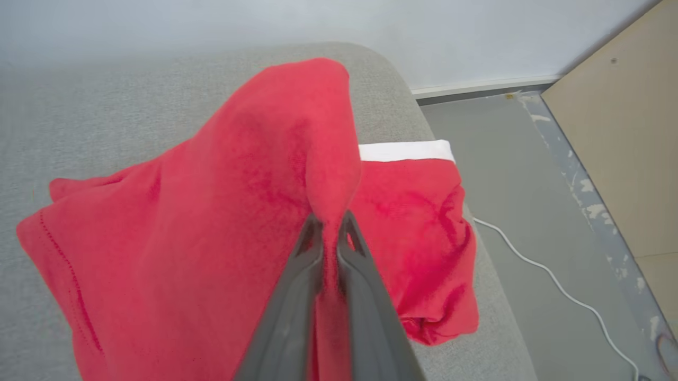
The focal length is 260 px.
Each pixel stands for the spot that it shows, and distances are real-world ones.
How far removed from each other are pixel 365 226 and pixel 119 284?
16.2cm

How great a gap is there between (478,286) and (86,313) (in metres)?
0.306

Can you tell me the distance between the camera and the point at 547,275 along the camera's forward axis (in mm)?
648

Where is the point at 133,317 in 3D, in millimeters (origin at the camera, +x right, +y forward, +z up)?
(-126, 154, -66)

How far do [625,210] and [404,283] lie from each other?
3.066 feet

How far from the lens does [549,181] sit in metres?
0.737

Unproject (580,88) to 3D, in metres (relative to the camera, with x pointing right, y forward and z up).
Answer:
(0.716, 0.725, 0.362)

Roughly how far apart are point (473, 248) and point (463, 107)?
712 millimetres

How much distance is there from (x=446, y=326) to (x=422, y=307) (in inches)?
0.93

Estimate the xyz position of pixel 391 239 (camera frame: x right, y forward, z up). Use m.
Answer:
(0.038, 0.187, -0.021)

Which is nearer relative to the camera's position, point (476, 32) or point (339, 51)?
point (339, 51)

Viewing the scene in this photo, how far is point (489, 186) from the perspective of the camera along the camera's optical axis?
27.34 inches

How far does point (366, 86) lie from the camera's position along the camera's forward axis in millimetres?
293

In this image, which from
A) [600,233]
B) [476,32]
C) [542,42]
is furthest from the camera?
[600,233]

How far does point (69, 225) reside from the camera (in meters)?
0.160

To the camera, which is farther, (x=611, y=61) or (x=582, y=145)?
(x=582, y=145)

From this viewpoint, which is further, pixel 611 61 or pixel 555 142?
pixel 555 142

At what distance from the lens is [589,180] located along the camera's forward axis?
774 mm

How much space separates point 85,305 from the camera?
0.157m

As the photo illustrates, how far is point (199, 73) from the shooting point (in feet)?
0.813

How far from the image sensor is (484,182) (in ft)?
2.284

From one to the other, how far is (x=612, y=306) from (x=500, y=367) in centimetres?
72.8

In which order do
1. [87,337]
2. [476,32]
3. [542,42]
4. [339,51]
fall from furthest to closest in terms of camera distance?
[542,42] → [476,32] → [339,51] → [87,337]
